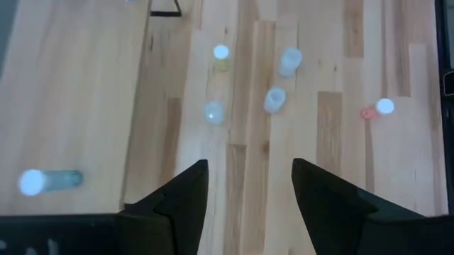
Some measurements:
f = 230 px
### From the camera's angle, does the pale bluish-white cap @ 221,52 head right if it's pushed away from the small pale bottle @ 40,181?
yes

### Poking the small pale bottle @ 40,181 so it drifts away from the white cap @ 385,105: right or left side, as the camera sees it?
right

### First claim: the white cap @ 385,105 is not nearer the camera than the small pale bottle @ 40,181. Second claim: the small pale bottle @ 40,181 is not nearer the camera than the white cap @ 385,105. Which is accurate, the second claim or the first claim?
the first claim

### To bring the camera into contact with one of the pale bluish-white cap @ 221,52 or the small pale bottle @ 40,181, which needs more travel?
the pale bluish-white cap

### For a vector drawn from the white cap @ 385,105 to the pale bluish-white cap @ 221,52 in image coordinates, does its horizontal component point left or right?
left

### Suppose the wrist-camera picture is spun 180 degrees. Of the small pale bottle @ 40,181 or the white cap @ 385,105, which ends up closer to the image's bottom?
the white cap

